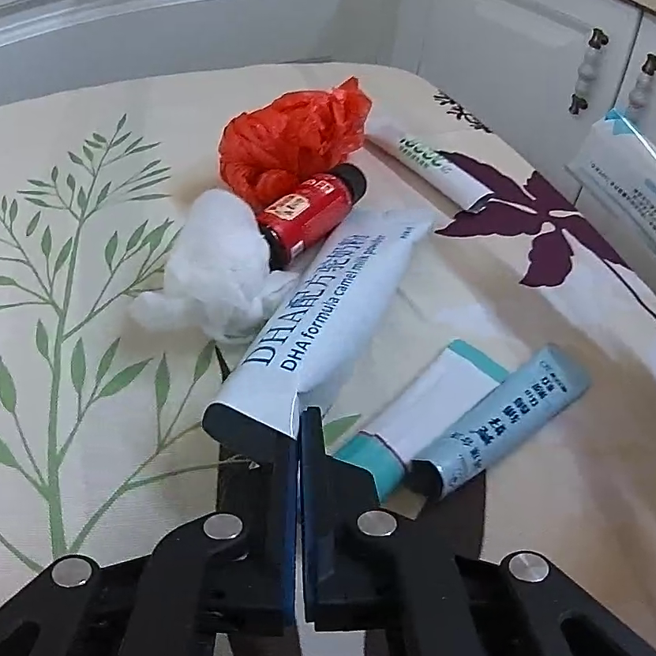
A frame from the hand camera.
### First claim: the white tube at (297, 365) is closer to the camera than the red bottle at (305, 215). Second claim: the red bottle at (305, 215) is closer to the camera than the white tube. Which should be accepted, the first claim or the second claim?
the first claim

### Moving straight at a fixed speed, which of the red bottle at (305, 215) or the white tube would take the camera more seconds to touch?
the red bottle

